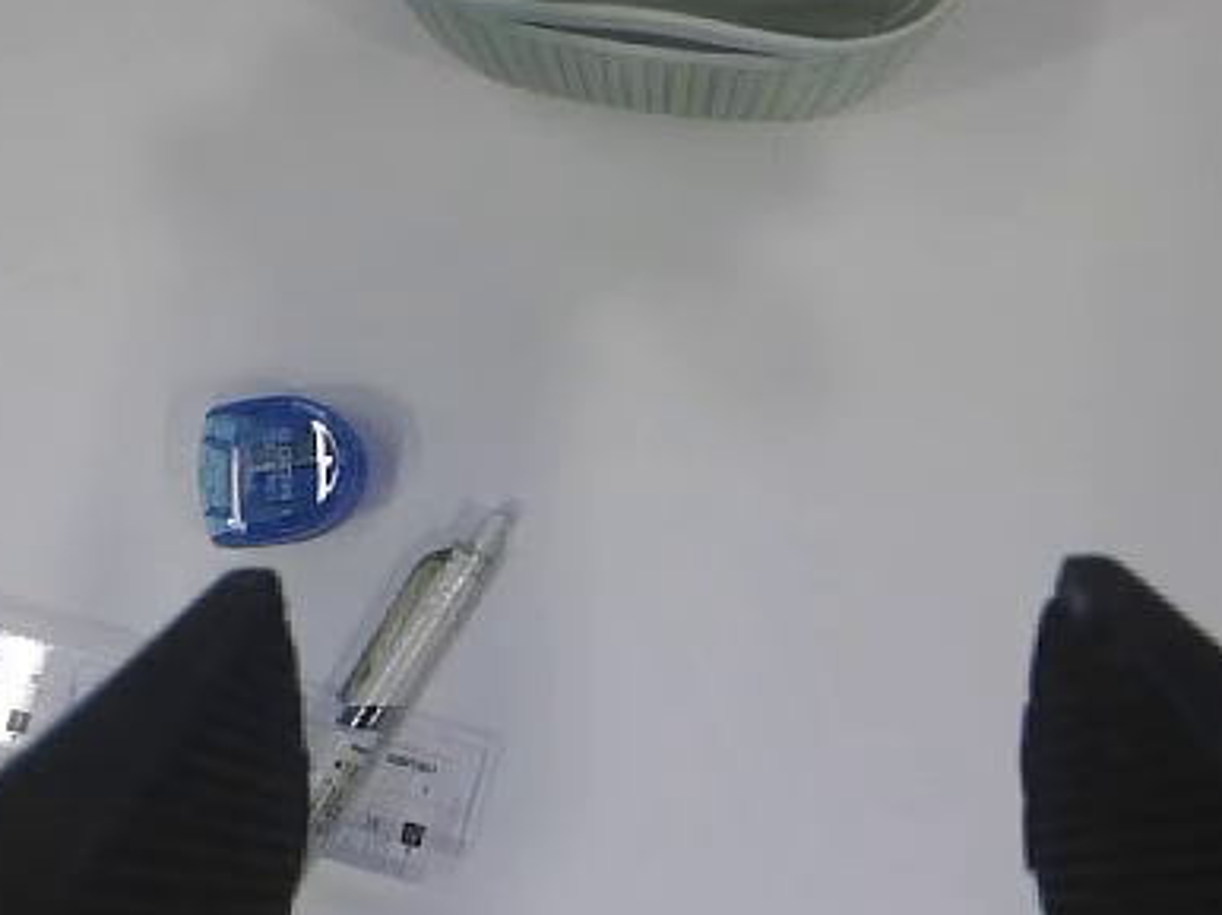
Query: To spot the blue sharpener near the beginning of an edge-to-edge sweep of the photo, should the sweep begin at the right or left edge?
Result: left
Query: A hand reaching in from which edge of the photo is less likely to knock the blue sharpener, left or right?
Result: right
